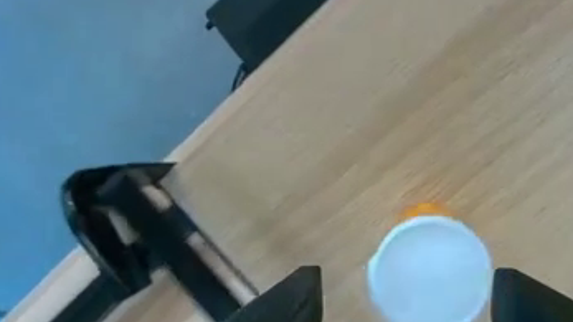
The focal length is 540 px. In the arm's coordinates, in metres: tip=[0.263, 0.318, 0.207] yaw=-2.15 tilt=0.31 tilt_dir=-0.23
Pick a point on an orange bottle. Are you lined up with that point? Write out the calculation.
Orange bottle: pixel (426, 278)
Going straight down, the gripper lands at: (419, 286)
Error right in the image ≈ 0.002 m
Error up in the image ≈ 0.002 m
Image right, in the arm's axes = (cos(yaw), sin(yaw)) = (cos(-2.15), sin(-2.15)) = (-0.547, -0.837)
Image up, in the arm's axes = (-sin(yaw), cos(yaw)) = (0.837, -0.547)
Move = error right × image right + error up × image up = 0.002 × (-0.547, -0.837) + 0.002 × (0.837, -0.547) = (0.001, -0.003) m
Target = tip + move = (0.263, 0.318) + (0.001, -0.003) = (0.264, 0.315) m
Distance to move = √(0.001² + (-0.003)²) = 0.003 m
Lined up (within 0.02 m)? 0.003 < 0.02, so yes
